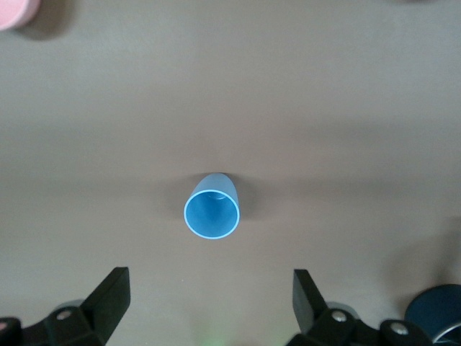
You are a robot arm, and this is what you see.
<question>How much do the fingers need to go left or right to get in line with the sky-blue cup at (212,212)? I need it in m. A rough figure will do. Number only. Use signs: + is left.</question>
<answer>0.02</answer>
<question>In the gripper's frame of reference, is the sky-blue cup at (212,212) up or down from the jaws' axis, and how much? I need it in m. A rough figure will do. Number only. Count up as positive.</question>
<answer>-0.04</answer>
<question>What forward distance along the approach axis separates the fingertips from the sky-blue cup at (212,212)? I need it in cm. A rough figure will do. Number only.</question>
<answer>30</answer>
